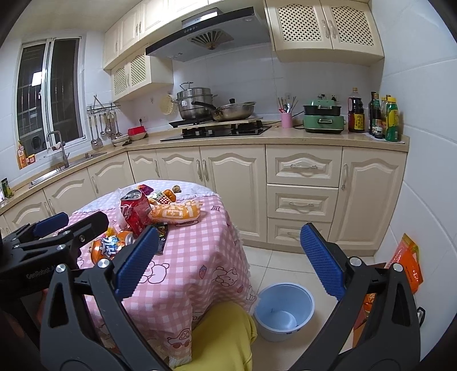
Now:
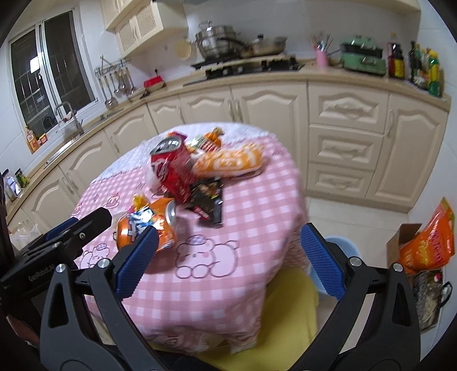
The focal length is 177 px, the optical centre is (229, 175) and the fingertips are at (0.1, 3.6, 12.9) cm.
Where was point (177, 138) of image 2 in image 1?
[141, 191]
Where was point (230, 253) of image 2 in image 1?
[163, 270]
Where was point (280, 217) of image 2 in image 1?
[201, 252]
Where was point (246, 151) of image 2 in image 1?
[187, 206]
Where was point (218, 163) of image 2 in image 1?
[166, 212]
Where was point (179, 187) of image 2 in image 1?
[138, 226]
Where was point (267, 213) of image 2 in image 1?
[193, 249]
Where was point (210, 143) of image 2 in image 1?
[165, 197]
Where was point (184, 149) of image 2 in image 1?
[145, 199]
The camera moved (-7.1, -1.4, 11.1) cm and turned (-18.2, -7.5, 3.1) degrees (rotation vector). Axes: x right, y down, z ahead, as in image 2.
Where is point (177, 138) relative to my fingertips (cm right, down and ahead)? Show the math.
In image 1: (141, 191)
Lens distortion: too large to triangulate
Depth by eye ≈ 26.6 cm
Right of the camera ≈ -8.3 cm
Down from the camera ≈ -5.9 cm
From the fingertips = (right, down, depth) - fingertips = (-8.3, -5.9, 26.6) - (0.1, 3.6, 12.9) = (-8.4, -9.5, 13.7) cm
Would the fingertips close on that exact spot? no
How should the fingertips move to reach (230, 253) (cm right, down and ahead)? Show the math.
In image 1: (163, 270)
Lens distortion: too large to triangulate
Depth by eye ≈ 19.5 cm
Right of the camera ≈ 0.1 cm
Down from the camera ≈ 9.2 cm
From the fingertips = (right, down, depth) - fingertips = (0.1, 9.2, 19.5) - (0.1, 3.6, 12.9) = (0.0, 5.6, 6.6) cm
Would the fingertips close on that exact spot? no
